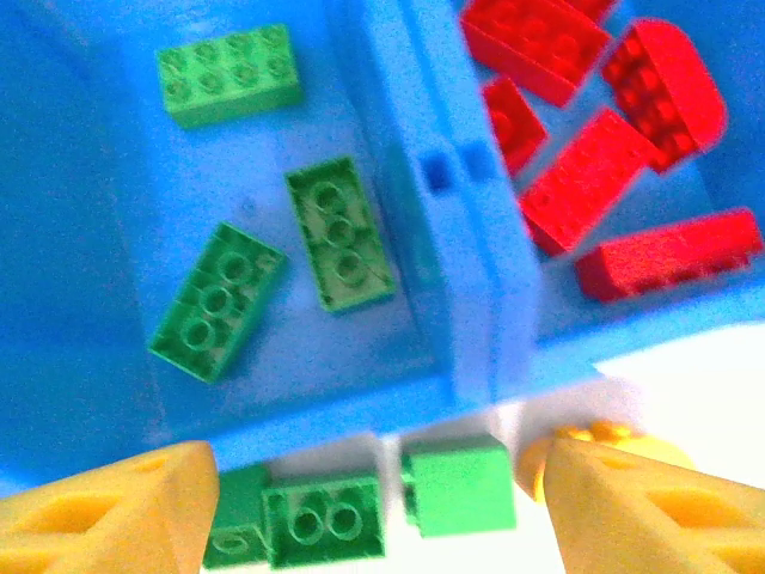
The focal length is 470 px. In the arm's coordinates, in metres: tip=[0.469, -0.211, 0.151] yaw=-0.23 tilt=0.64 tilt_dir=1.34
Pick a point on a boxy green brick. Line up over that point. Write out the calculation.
Boxy green brick: pixel (237, 535)
Where the gripper would land: (379, 428)
Offset right in the image ≈ -0.059 m
Offset up in the image ≈ -0.046 m
Image right, in the arm's axes = (cos(yaw), sin(yaw)) = (cos(-0.23), sin(-0.23)) = (0.974, -0.228)
Image up, in the arm's axes = (-sin(yaw), cos(yaw)) = (0.228, 0.974)
Move = offset right · image right + offset up · image up = -0.059 · (0.974, -0.228) + (-0.046) · (0.228, 0.974) = (-0.068, -0.031) m
Goal = tip + move = (0.469, -0.211) + (-0.068, -0.031) = (0.401, -0.242) m
Distance to move = √((-0.068)² + (-0.031)²) = 0.075 m
Already lined up (within 0.02 m)? 0.075 ≥ 0.02, so no
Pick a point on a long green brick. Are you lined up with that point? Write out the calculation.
Long green brick: pixel (323, 520)
Where the gripper would land: (379, 428)
Offset right in the image ≈ -0.023 m
Offset up in the image ≈ -0.040 m
Image right, in the arm's axes = (cos(yaw), sin(yaw)) = (cos(-0.23), sin(-0.23)) = (0.974, -0.228)
Image up, in the arm's axes = (-sin(yaw), cos(yaw)) = (0.228, 0.974)
Move = offset right · image right + offset up · image up = -0.023 · (0.974, -0.228) + (-0.040) · (0.228, 0.974) = (-0.032, -0.034) m
Goal = tip + move = (0.469, -0.211) + (-0.032, -0.034) = (0.437, -0.245) m
Distance to move = √((-0.032)² + (-0.034)²) = 0.047 m
Lined up (within 0.02 m)? 0.047 ≥ 0.02, so no
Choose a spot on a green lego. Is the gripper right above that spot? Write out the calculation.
Green lego: pixel (216, 80)
Where the gripper would land: (379, 428)
Offset right in the image ≈ -0.074 m
Offset up in the image ≈ 0.154 m
Image right, in the arm's axes = (cos(yaw), sin(yaw)) = (cos(-0.23), sin(-0.23)) = (0.974, -0.228)
Image up, in the arm's axes = (-sin(yaw), cos(yaw)) = (0.228, 0.974)
Move = offset right · image right + offset up · image up = -0.074 · (0.974, -0.228) + 0.154 · (0.228, 0.974) = (-0.037, 0.167) m
Goal = tip + move = (0.469, -0.211) + (-0.037, 0.167) = (0.432, -0.044) m
Distance to move = √((-0.037)² + 0.167²) = 0.171 m
Lined up (within 0.02 m)? 0.171 ≥ 0.02, so no
